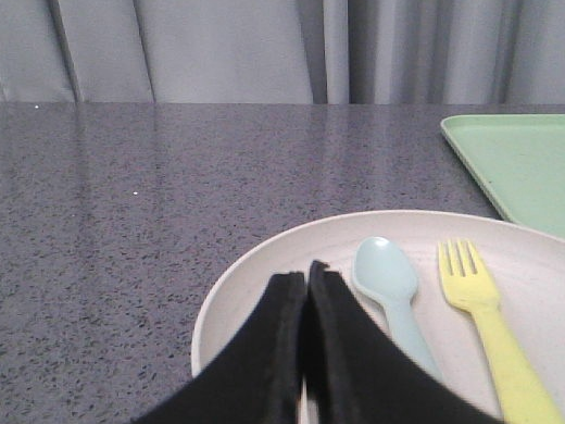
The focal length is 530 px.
From this vantage point, how far off is the point at (328, 181)?
approximately 16.4 inches

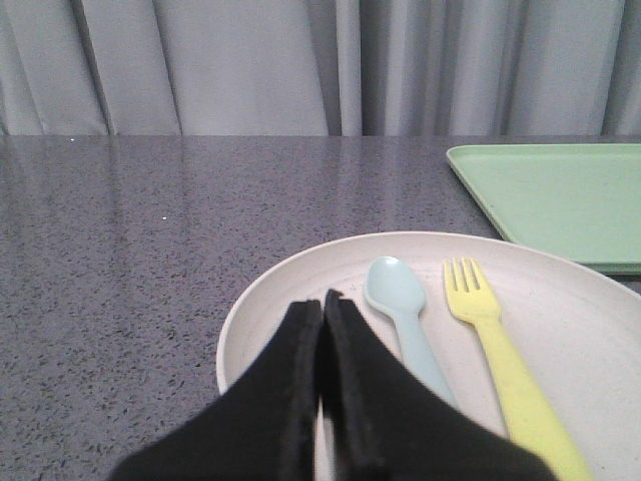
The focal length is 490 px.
From this vantage point, how far off is the point at (519, 376)?
approximately 8.2 inches

